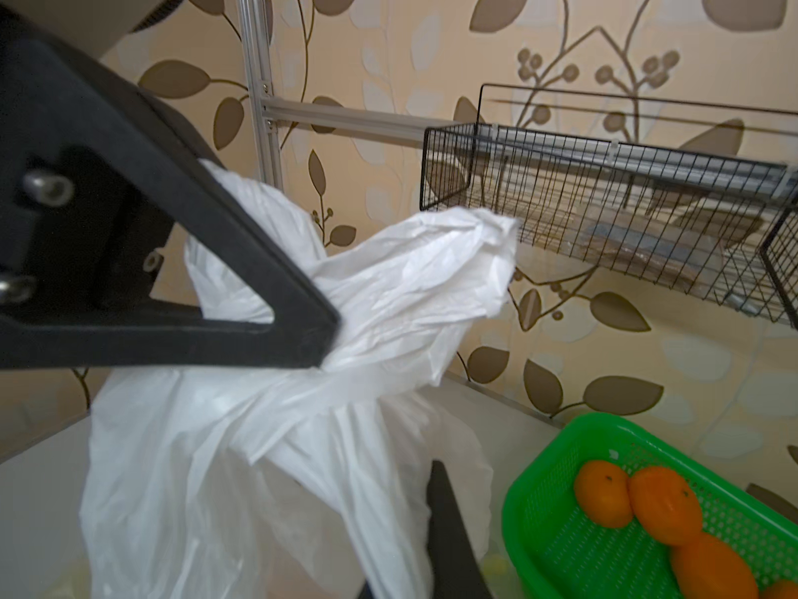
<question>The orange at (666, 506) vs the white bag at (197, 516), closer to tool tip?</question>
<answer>The white bag</answer>
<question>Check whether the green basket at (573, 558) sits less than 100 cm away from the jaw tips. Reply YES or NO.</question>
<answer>YES</answer>
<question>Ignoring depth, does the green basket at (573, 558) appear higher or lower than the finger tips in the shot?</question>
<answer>Lower</answer>
